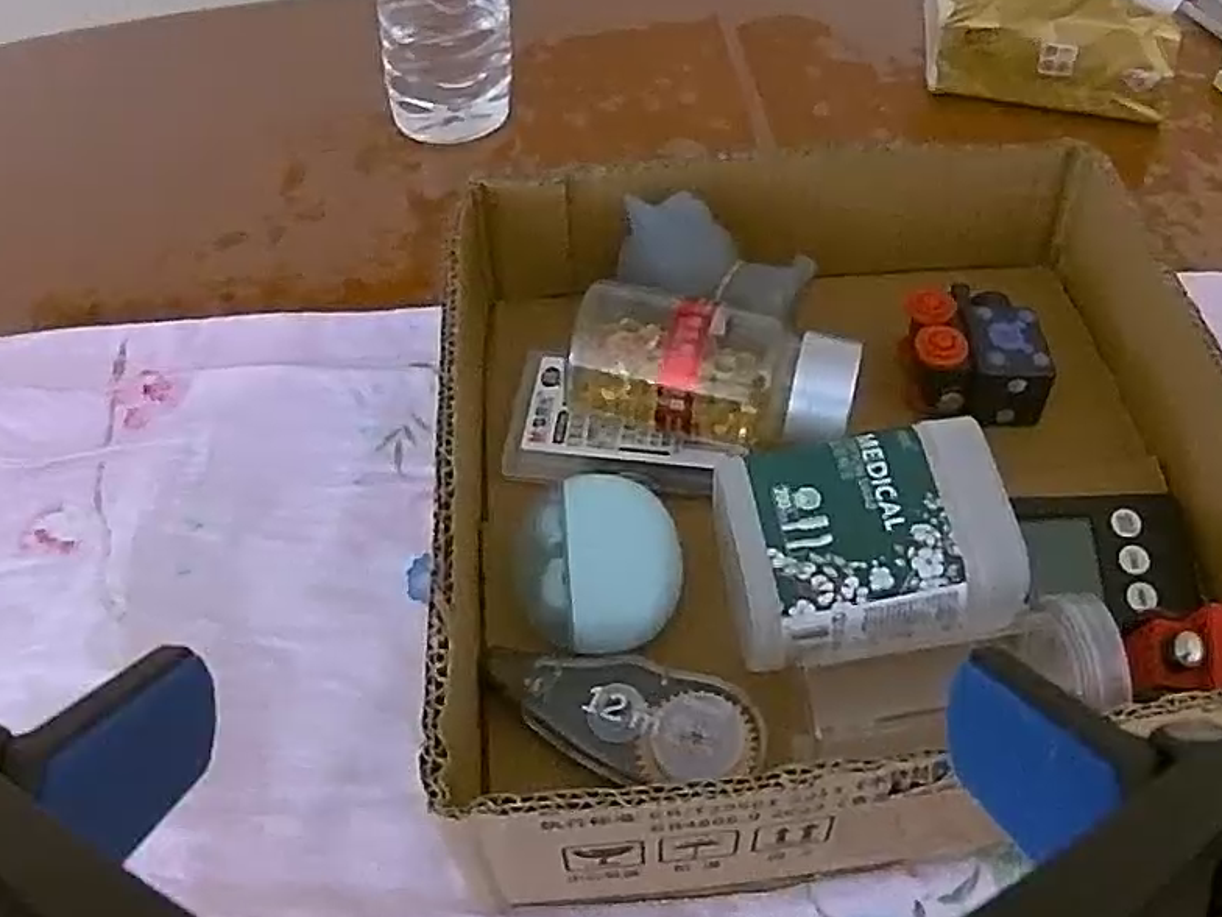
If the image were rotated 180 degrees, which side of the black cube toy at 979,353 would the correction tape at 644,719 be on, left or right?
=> right
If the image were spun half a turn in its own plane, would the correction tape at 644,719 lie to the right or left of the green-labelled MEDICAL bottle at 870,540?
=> right
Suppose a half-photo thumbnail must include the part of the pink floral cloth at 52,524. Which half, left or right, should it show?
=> left
